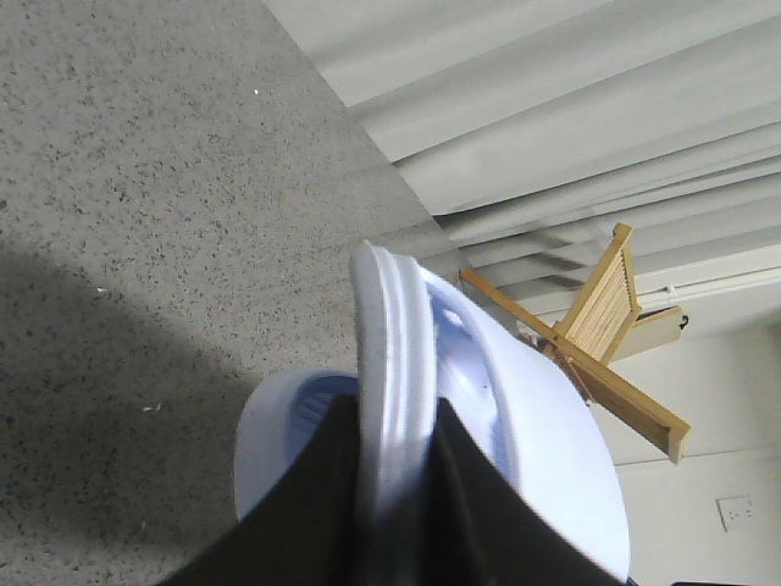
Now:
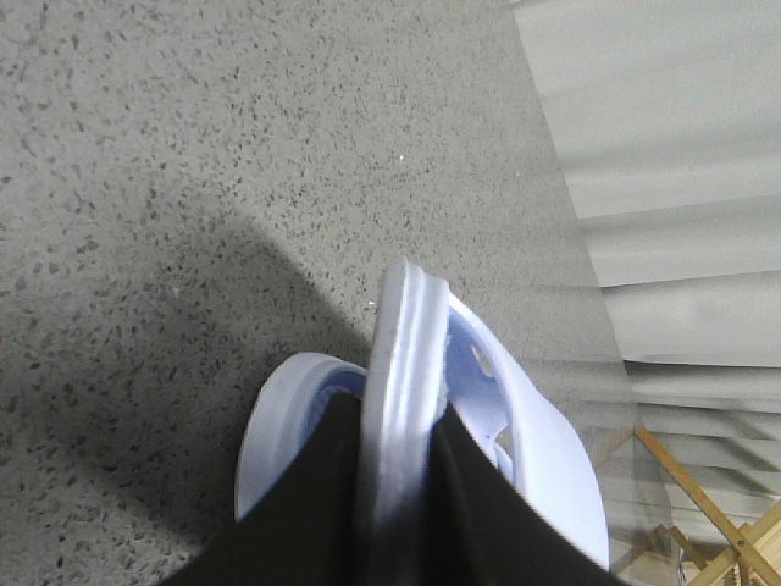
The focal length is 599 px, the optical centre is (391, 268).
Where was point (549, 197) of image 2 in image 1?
[305, 99]
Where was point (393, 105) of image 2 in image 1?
[63, 84]
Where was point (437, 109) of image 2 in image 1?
[126, 65]
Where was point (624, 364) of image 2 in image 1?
[435, 220]
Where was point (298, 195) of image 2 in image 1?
out of view
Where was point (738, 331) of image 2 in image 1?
[515, 167]
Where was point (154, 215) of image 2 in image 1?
out of view
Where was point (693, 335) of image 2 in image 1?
[481, 180]
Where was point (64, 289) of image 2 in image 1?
out of view
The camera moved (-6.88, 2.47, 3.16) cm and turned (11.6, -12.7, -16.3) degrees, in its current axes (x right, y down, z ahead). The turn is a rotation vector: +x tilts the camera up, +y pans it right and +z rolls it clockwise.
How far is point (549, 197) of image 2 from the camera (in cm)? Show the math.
Same point in image 1: (305, 99)
Lens distortion: small
Corrected for the turn = (305, 99) rotated by (-11.6, 12.7, 16.3) degrees = (470, 225)
Shift in x = 470 - 549 = -79 px
Pixels from centre = 470 - 391 = 79 px
Depth = (focal length * move right - pixels from centre * move ahead) / shift = (599 * (-6.88) - 79 * 3.16) / (-79) = (-4121.12 - 249.64) / (-79) = -4370.76 / (-79) = 55.3 cm
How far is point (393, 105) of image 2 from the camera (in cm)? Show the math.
Same point in image 1: (63, 84)
Lens distortion: small
Corrected for the turn = (63, 84) rotated by (-11.6, 12.7, 16.3) degrees = (268, 163)
Shift in x = 268 - 393 = -125 px
Pixels from centre = 268 - 391 = -123 px
Depth = (focal length * move right - pixels from centre * move ahead) / shift = (599 * (-6.88) - (-123) * 3.16) / (-125) = (-4121.12 - (-388.68)) / (-125) = -3732.44 / (-125) = 29.9 cm
